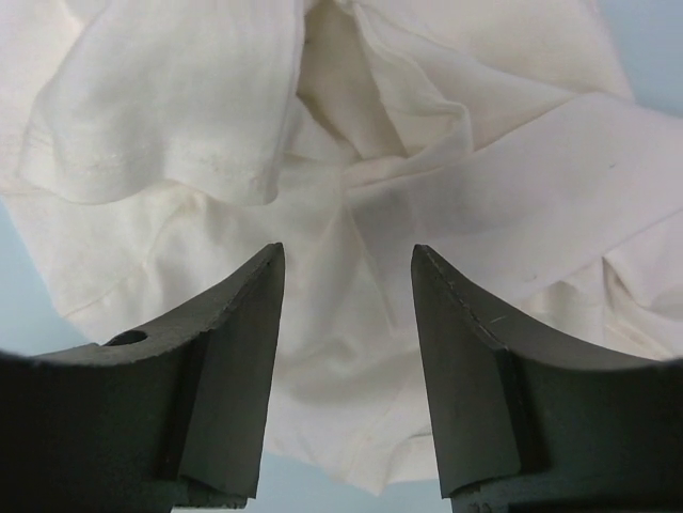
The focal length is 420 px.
Query: How far back from the surface at (112, 100) is the surface at (470, 252) along the optical axis, in cm? Leave out the unit.
Result: 7.0
Query: Which is at less depth: the surface at (386, 371) or the surface at (203, 102)?
Result: surface at (203, 102)
Query: Tell me the distance from the viewpoint to the surface at (294, 369). (in cm) Leave out the unit.
Result: 19.7
Query: what's the real distance the surface at (161, 423) to the surface at (450, 175)
(in cm) Leave out the unit.
Result: 14.8
Query: Where along the depth axis is the surface at (161, 423), counting from the camera, in cm? Leave out the unit.
Result: 6.2
Query: the depth at the surface at (450, 175), in cm? Leave out the unit.
Result: 17.7
